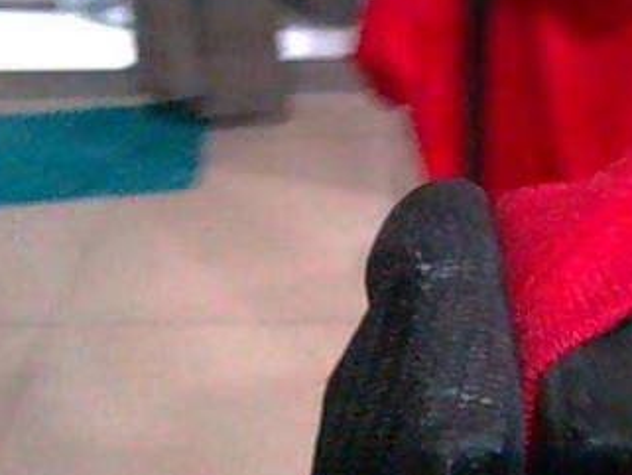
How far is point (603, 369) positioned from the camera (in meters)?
0.063

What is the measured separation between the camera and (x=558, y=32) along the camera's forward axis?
0.595 meters

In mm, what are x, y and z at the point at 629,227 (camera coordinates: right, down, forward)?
(27, -1, 66)

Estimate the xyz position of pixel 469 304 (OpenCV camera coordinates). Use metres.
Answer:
(0.012, 0.005, 0.065)

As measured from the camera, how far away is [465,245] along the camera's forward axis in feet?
0.231

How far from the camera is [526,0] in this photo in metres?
0.591

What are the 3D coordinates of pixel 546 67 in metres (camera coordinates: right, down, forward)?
(0.185, -0.136, 0.621)

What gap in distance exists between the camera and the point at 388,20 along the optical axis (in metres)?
0.713

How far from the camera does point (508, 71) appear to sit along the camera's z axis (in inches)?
25.41

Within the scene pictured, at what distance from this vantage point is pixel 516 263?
7.2 centimetres

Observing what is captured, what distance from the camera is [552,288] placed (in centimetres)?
6.8

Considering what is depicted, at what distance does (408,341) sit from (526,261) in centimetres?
1.5

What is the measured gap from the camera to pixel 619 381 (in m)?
0.062
